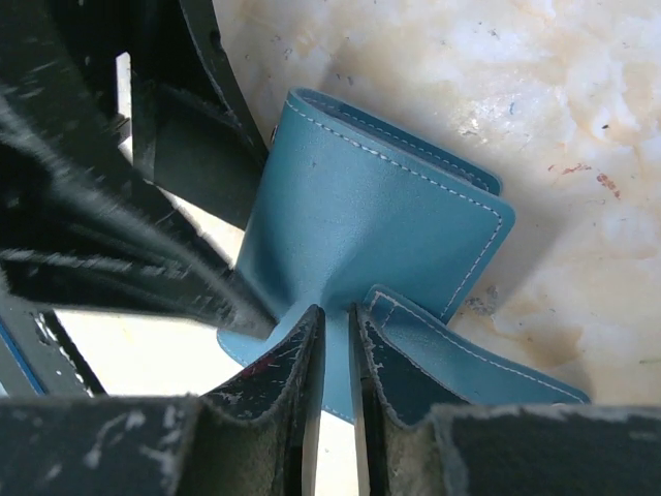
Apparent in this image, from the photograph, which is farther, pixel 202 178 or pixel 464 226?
pixel 202 178

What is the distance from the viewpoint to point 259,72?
17.3 centimetres

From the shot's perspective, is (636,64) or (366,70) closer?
(636,64)

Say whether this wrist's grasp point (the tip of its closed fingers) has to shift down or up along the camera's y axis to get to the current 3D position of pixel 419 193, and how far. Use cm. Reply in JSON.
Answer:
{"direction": "up", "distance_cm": 3.6}

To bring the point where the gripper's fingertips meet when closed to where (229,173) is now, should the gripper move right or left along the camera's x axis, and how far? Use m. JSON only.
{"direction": "left", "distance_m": 0.039}

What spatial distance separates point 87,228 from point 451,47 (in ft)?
0.39

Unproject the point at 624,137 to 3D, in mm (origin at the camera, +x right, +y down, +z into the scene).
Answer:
(80, -30, 117)

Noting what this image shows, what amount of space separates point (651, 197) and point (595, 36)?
1.80 inches

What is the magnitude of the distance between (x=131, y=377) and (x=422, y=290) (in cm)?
23.1

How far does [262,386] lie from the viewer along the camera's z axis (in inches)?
3.17

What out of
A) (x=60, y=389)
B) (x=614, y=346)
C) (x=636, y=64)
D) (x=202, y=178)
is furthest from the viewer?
(x=60, y=389)

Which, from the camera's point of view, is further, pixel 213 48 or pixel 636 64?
pixel 213 48

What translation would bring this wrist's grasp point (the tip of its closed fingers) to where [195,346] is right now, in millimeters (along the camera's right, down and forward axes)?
(-75, 32, 96)

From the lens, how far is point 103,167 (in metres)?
0.10

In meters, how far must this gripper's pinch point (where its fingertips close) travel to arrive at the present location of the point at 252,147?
0.06

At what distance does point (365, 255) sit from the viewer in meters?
0.13

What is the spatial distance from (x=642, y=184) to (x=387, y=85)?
0.08 meters

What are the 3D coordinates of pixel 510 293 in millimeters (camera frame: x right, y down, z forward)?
(60, 15, 145)

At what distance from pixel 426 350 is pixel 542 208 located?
5.6 cm

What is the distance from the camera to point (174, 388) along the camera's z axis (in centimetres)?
26.7

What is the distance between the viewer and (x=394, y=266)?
0.433 ft

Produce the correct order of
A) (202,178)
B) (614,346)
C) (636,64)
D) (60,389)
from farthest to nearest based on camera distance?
(60,389)
(202,178)
(614,346)
(636,64)

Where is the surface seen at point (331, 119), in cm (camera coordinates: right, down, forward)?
(0.0, -3.6, 12.4)

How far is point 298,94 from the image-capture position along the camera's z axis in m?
0.14

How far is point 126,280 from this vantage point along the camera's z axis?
0.14 m

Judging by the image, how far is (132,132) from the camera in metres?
0.17

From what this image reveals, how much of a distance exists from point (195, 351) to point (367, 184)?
16.5 cm
